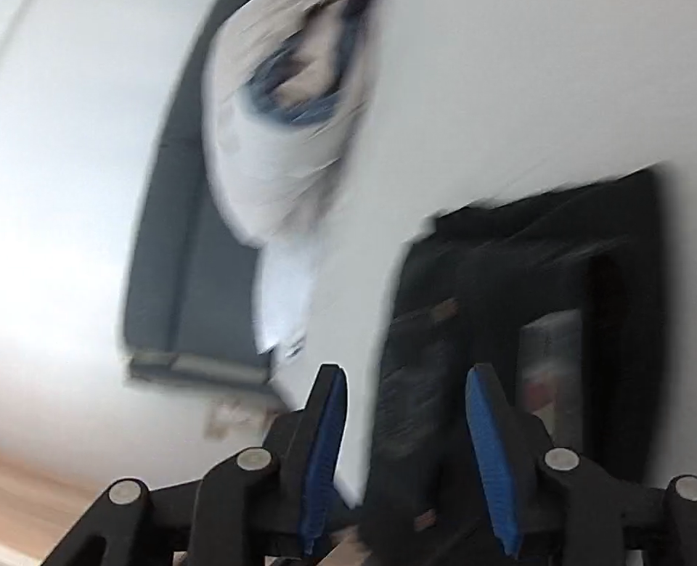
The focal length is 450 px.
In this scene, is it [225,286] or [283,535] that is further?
[225,286]

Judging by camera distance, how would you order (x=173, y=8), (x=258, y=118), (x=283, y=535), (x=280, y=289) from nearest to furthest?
(x=283, y=535), (x=258, y=118), (x=280, y=289), (x=173, y=8)

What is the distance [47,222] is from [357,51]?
5.643ft

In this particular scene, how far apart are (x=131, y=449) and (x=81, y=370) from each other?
429mm

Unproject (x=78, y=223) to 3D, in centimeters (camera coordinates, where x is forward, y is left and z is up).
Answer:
(181.7, 128.5, 25.4)

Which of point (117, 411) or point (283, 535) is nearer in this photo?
point (283, 535)

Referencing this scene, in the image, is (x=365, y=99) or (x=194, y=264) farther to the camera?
(x=194, y=264)

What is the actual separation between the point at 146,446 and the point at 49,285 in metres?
0.872

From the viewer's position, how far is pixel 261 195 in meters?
1.104

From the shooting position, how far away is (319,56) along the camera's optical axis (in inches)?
36.51

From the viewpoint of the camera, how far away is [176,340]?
1.768m

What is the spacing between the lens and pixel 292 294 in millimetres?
1359

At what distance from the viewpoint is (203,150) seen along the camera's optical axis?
1.868 meters

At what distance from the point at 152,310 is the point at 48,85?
1.388m

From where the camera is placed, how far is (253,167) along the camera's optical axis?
1.015 meters

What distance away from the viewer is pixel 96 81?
186.8cm

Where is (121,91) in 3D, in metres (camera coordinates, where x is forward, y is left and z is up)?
(1.893, 1.171, 0.930)

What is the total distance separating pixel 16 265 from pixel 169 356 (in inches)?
37.60

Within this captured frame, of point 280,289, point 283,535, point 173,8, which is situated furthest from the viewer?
point 173,8

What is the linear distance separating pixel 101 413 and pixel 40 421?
370mm

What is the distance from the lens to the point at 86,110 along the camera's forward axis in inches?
72.75

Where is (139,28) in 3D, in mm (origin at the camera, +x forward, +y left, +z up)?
(1936, 1176, 1334)

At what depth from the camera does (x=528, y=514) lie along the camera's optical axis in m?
0.066
